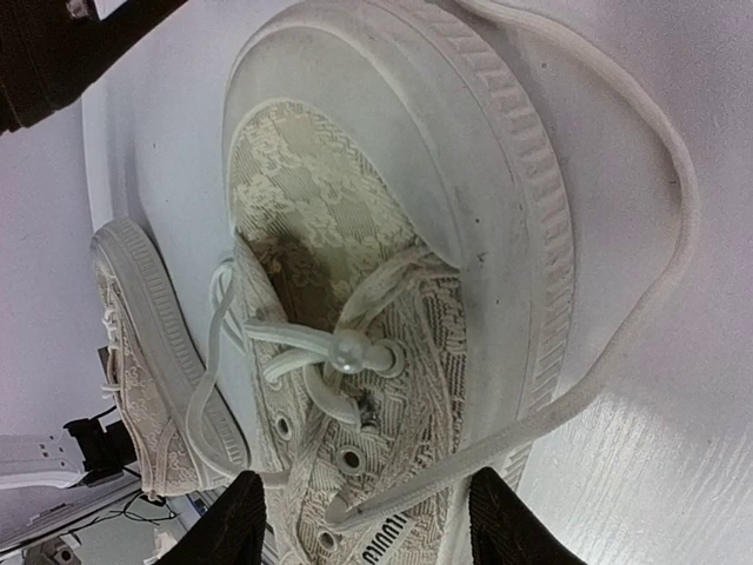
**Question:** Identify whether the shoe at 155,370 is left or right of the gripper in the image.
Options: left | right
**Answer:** left

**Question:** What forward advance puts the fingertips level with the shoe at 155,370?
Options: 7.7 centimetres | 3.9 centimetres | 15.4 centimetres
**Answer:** 15.4 centimetres

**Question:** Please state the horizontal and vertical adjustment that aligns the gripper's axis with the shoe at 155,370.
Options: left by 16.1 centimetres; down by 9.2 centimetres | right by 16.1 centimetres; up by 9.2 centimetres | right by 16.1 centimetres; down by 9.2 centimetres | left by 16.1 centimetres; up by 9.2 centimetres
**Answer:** left by 16.1 centimetres; down by 9.2 centimetres

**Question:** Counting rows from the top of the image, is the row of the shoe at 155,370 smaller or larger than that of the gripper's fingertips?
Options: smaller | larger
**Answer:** smaller

